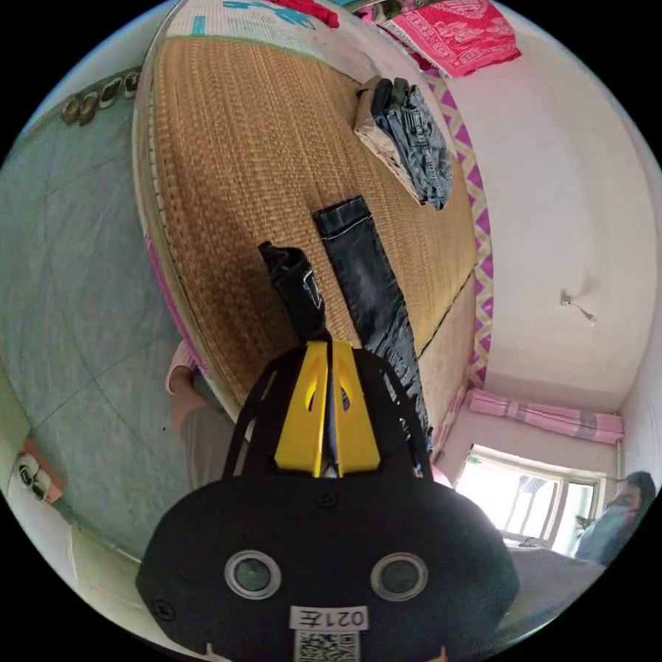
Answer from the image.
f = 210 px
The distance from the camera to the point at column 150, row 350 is 0.83m.
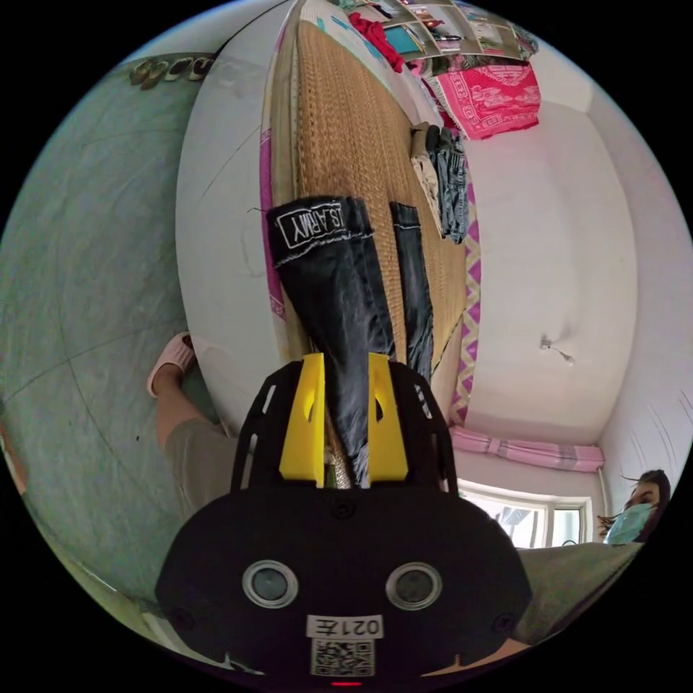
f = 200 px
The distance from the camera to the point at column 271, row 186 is 0.17m.
